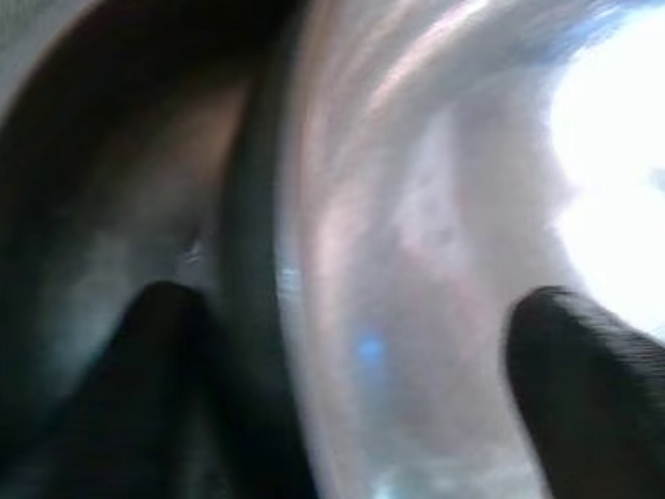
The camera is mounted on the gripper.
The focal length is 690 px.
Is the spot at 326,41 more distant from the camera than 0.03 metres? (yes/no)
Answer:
yes
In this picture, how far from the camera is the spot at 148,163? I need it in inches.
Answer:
about 4.8 inches
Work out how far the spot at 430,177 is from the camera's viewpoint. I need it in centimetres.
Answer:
about 13.9 centimetres
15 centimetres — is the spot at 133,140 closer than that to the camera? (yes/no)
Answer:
yes
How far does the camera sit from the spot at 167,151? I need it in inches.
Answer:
about 4.8 inches
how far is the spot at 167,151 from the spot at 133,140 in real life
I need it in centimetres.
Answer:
about 0.7 centimetres
